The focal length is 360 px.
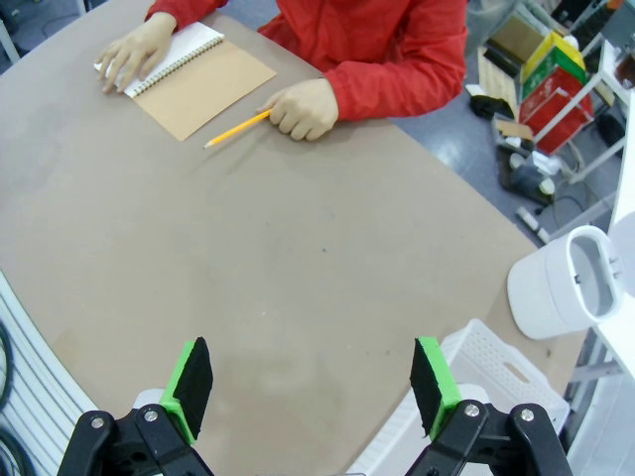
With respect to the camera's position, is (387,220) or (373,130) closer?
(387,220)

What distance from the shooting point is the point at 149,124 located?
19.34 inches

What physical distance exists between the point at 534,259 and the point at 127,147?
2.006 feet

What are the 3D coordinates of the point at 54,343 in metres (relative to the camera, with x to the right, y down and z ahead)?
(-0.336, 0.124, 0.360)

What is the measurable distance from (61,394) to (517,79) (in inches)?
111.14

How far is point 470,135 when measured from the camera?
182.1 cm

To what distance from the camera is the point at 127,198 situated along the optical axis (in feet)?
1.46

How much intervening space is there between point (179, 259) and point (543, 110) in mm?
2089

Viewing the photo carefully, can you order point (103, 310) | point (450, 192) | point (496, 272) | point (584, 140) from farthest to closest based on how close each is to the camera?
point (584, 140), point (450, 192), point (496, 272), point (103, 310)

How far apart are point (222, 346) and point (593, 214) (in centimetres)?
166.2

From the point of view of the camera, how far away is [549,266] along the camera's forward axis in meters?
0.40

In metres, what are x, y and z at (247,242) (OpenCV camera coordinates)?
(-0.090, -0.005, 0.453)

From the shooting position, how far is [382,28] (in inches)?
21.57

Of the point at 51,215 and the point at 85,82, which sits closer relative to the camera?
the point at 51,215

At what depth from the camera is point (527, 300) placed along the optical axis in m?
0.44

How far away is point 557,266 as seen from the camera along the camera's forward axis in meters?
0.39

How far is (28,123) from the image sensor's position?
0.46m
